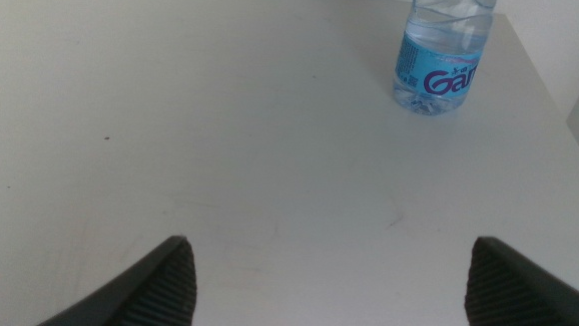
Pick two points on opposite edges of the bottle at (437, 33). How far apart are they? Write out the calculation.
True size ~ 6.2 cm
Edges: (407, 25), (483, 46)
Apparent size = sqrt((483 - 407)**2 + (46 - 25)**2) = 79 px
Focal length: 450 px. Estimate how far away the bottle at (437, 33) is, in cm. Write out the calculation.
Depth = focal length * true size / apparent size = 450 * 6.2 / 79 = 35.3 cm
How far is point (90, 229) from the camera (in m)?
0.272
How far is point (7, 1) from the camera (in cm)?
47.8
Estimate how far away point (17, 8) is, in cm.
46.9
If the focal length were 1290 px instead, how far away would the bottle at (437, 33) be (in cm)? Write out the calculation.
Depth = focal length * true size / apparent size = 1290 * 6.2 / 79 = 101.2 cm
